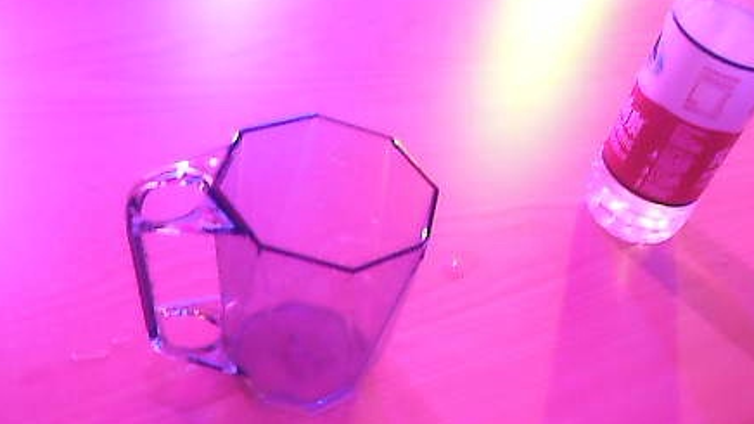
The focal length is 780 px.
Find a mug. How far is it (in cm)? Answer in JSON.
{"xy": [317, 203], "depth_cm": 32.9}
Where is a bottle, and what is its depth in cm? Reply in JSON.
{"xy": [747, 2], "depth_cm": 34.6}
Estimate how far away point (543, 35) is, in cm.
61.6
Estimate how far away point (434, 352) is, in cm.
38.6
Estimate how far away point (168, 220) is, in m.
0.270
